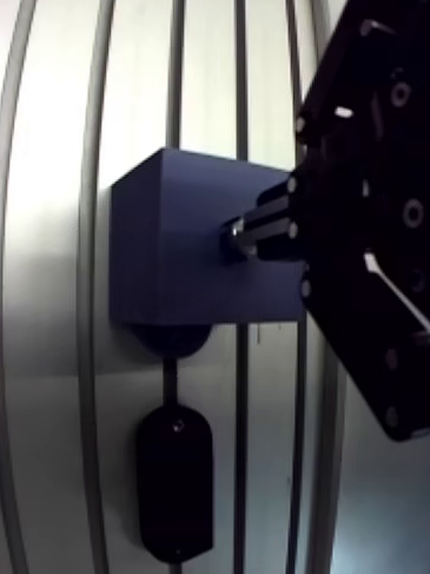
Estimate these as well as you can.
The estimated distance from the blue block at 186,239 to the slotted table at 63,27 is 6.3 in.
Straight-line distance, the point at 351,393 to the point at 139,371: 6.4 in.
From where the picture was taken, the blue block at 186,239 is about 7.4 in away.
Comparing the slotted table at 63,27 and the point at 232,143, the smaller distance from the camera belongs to the slotted table at 63,27.
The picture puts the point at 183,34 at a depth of 10.6 in.
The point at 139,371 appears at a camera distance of 9.8 in.
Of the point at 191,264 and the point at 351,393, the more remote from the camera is the point at 351,393.
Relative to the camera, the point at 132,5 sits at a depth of 9.8 in.
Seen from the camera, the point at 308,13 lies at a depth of 12.9 in.
